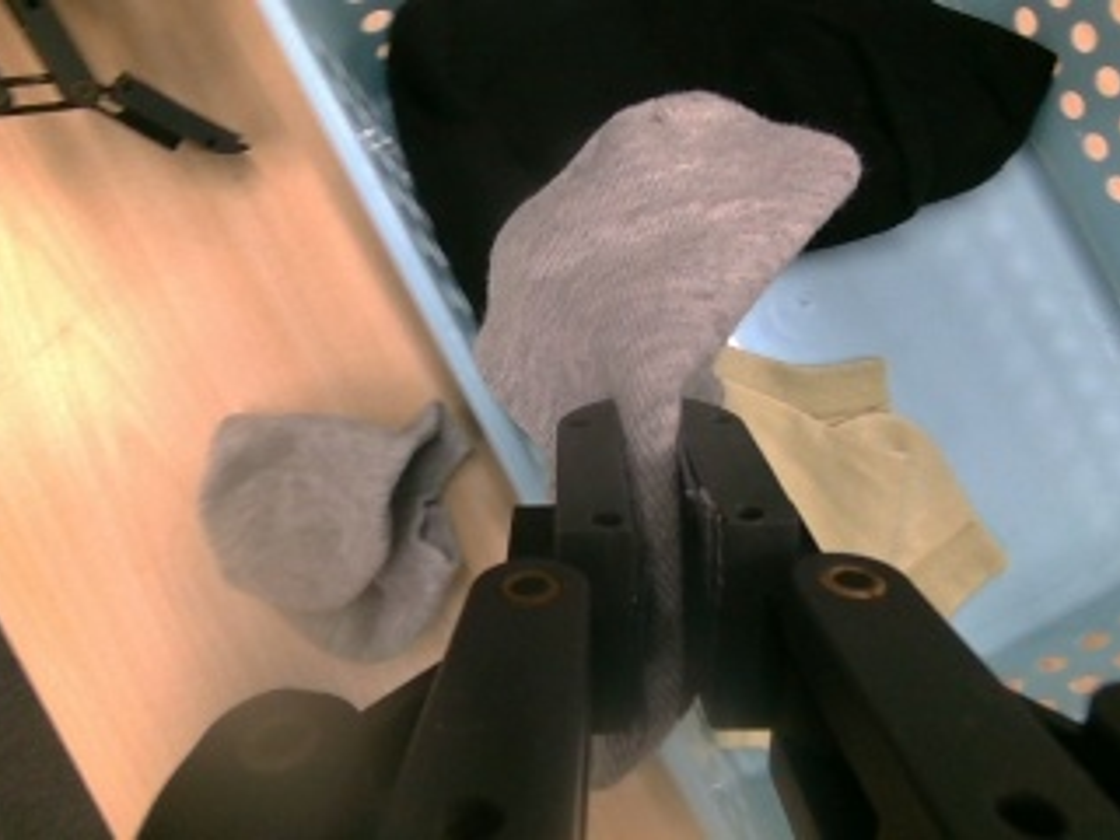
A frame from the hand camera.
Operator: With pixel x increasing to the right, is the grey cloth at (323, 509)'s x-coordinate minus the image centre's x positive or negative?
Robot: Negative.
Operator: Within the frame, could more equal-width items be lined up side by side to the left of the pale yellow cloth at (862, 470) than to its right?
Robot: Yes.
